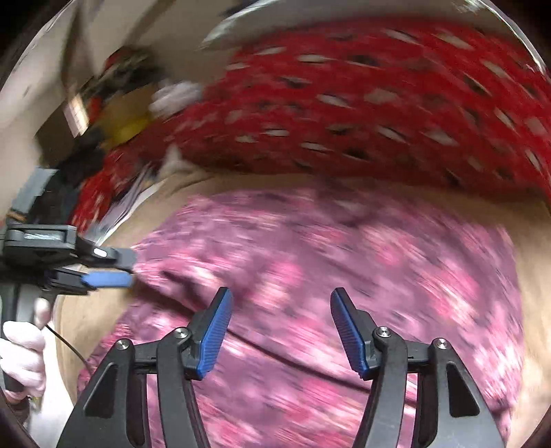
farther from camera: the garment at x=344, y=255 or the surface at x=247, y=411? Use a full sentence. Answer: Of the pair the garment at x=344, y=255 and the surface at x=247, y=411, the one farther out is the garment at x=344, y=255.
What depth would a depth sensor at the camera report for the surface at x=324, y=214? Use a full sentence. Answer: The depth of the surface at x=324, y=214 is 253 mm.
Tell which is farther away: the surface at x=180, y=338 or the surface at x=185, y=312. Use a full sentence. Answer: Of the two, the surface at x=180, y=338 and the surface at x=185, y=312, the farther is the surface at x=185, y=312.
ok so the surface at x=335, y=205 and the surface at x=207, y=331, which one is further away from the camera in this shot
Use a full sentence. Answer: Between the surface at x=207, y=331 and the surface at x=335, y=205, the one that lies farther from the camera is the surface at x=335, y=205.
